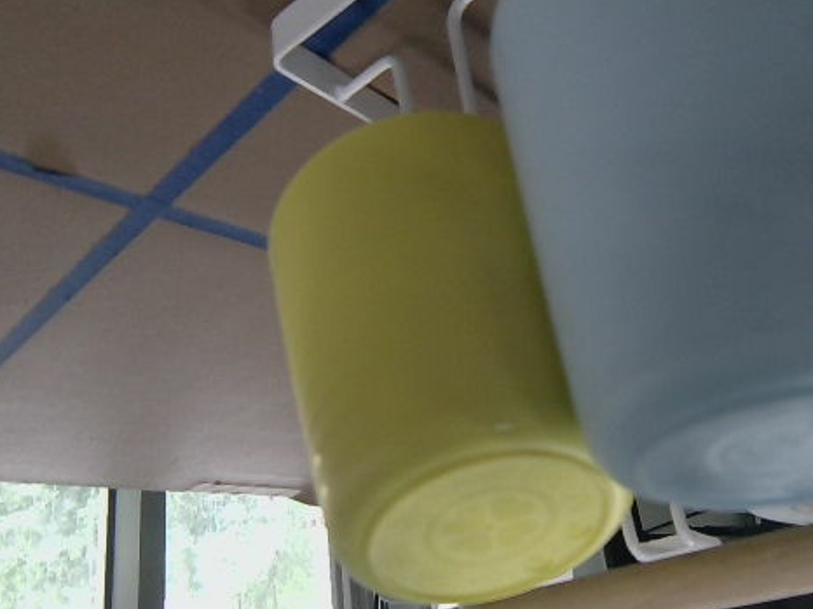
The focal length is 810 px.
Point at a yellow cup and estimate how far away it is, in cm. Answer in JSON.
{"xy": [463, 492], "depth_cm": 13.4}
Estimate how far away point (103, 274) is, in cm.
35.1
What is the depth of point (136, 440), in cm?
56.0
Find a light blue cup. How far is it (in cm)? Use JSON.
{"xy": [758, 213], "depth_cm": 9.4}
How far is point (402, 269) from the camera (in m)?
0.141
